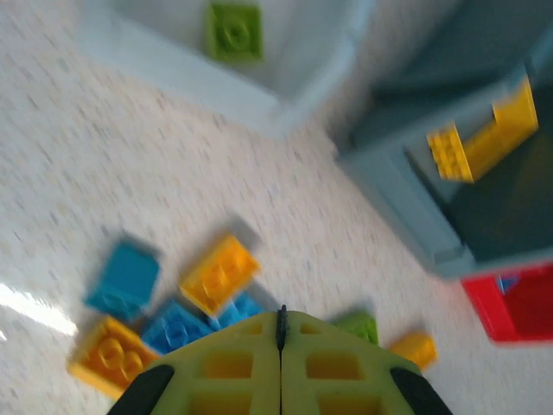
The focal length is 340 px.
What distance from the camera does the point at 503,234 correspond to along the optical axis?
0.875 ft

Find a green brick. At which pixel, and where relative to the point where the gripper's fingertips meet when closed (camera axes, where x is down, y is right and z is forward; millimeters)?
[234, 29], offset (-139, -26, 105)

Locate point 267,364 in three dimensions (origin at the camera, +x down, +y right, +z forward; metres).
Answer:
(0.029, -0.002, 0.063)

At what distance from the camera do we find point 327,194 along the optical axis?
27.4cm

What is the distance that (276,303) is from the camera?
0.27 meters

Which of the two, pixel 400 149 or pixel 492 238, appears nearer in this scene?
pixel 400 149

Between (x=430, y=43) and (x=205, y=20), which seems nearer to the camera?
(x=205, y=20)

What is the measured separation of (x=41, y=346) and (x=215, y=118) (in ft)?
0.59

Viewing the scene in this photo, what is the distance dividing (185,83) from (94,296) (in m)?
0.14

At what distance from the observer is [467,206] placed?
0.31 m

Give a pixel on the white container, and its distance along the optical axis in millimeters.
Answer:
[260, 96], 189 millimeters

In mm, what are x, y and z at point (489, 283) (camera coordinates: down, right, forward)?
(71, 200, 313)

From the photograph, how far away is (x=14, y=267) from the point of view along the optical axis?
0.19 metres

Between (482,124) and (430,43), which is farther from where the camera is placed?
(482,124)

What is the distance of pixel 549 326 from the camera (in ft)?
1.13

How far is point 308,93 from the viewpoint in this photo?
184 mm

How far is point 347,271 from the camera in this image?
29.8 centimetres

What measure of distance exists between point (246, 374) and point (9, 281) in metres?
0.20

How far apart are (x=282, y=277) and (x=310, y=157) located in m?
0.10
